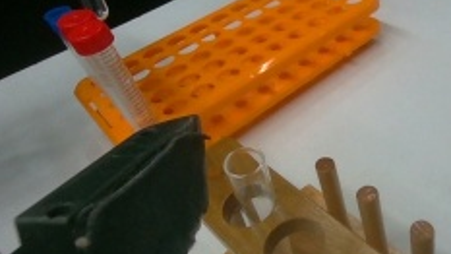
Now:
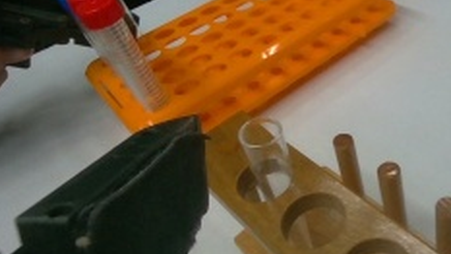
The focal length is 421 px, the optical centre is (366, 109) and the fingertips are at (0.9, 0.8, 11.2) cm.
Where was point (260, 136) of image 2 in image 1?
[244, 165]
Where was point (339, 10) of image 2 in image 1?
[326, 29]
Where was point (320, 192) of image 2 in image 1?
[301, 217]
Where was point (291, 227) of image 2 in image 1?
[274, 249]
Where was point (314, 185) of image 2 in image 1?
[296, 209]
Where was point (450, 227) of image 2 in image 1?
[423, 250]
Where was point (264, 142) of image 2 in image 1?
[248, 171]
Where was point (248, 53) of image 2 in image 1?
[236, 72]
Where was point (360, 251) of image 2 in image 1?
out of view
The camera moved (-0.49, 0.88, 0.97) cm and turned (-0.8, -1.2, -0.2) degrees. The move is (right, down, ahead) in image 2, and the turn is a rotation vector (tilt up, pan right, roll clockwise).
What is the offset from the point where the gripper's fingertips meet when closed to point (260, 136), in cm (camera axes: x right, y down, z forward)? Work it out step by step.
Match in image 1: (244, 165)
Lens distortion: small
Without the rotation = (244, 165) rotated by (0.8, 1.2, 0.2) degrees = (254, 158)
Disparity in y = 158 − 136 = 22 px
Pixels from centre = 158 − 109 = 49 px
Depth = (focal length × move down − pixels from centre × move ahead) / disparity = (421 × 0.88 − 49 × 0.97) / 22 = (370.48 − 47.53) / 22 = 322.95 / 22 = 14.7 cm
Right of the camera = (x − centre x) × depth / focal length = (260 − 366) × 14.7 / 421 = -3.7 cm
Down from the camera = (y − centre y) × depth / focal length = (136 − 109) × 14.7 / 421 = 0.9 cm
Offset = (right, down, depth) − fingertips = (-3.7, 0.9, 14.7) − (0.9, 0.8, 11.2) = (-4.6, 0.1, 3.5) cm
Between the fingers? no
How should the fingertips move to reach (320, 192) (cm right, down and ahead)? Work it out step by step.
Match in image 1: (301, 217)
Lens distortion: small
Without the rotation = (301, 217) rotated by (0.8, 1.2, 0.2) degrees = (310, 210)
Disparity in y = 210 − 192 = 18 px
Pixels from centre = 210 − 109 = 101 px
Depth = (focal length × move down − pixels from centre × move ahead) / disparity = (421 × 0.88 − 101 × 0.97) / 18 = (370.48 − 97.97) / 18 = 272.51 / 18 = 15.1 cm
Right of the camera = (x − centre x) × depth / focal length = (320 − 366) × 15.1 / 421 = -1.6 cm
Down from the camera = (y − centre y) × depth / focal length = (192 − 109) × 15.1 / 421 = 3.0 cm
Offset = (right, down, depth) − fingertips = (-1.6, 3.0, 15.1) − (0.9, 0.8, 11.2) = (-2.5, 2.2, 3.9) cm
Between the fingers? no
